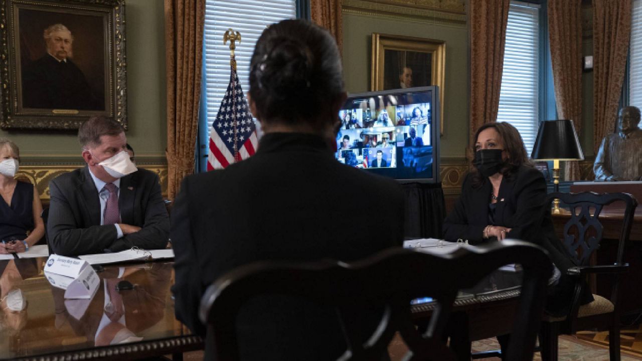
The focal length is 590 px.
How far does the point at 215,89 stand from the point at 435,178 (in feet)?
8.65

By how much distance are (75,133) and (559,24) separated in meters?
6.74

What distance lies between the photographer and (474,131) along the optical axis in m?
7.64

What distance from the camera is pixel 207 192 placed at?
106 centimetres

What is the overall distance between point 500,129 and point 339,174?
248 centimetres

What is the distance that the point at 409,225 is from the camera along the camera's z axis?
6.66m

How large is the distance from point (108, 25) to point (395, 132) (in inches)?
128

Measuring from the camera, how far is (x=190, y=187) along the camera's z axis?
1.09m

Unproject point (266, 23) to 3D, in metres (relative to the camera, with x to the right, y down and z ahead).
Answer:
(-0.65, -1.85, 6.90)

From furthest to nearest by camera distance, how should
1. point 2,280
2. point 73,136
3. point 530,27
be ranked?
point 530,27 → point 73,136 → point 2,280

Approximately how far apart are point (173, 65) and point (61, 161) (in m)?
1.48

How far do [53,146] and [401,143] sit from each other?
11.9 ft

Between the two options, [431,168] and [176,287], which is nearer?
[176,287]

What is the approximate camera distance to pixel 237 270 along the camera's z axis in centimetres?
69

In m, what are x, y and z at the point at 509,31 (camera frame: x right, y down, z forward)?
(2.75, -2.18, 8.53)

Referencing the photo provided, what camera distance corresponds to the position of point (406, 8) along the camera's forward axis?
7.56 meters

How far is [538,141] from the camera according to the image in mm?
6297

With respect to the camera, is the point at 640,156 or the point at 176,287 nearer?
the point at 176,287

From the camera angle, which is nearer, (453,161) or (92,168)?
(92,168)

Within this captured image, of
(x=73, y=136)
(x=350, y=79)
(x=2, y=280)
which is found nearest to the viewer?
(x=2, y=280)

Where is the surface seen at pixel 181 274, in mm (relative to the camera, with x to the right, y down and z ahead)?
(-268, 181, 1127)

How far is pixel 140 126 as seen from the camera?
6133 millimetres

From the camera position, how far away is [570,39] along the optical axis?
866 cm
